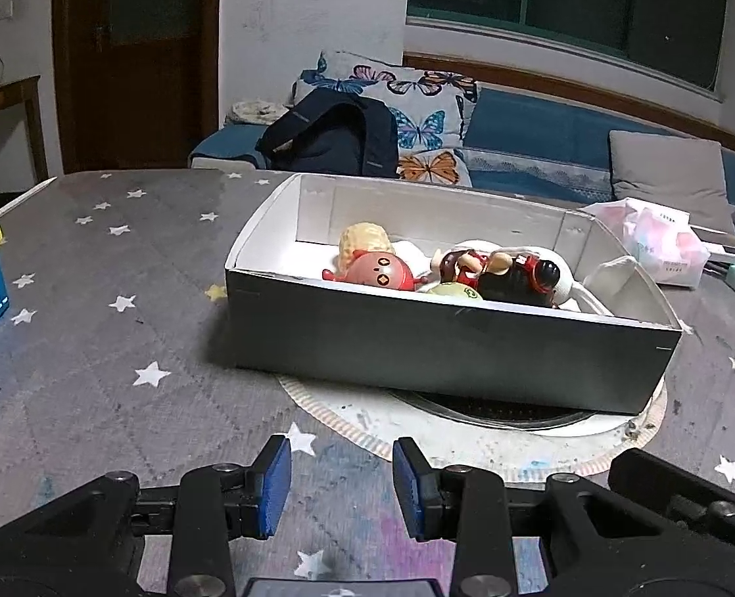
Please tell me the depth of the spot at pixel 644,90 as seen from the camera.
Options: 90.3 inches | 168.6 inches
90.3 inches

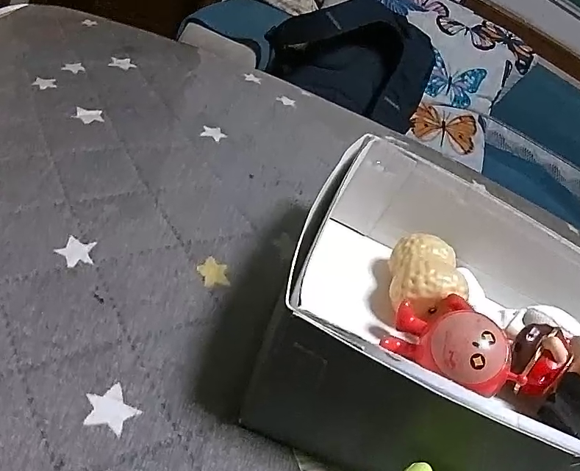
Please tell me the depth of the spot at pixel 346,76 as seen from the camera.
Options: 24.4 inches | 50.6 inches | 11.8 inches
50.6 inches

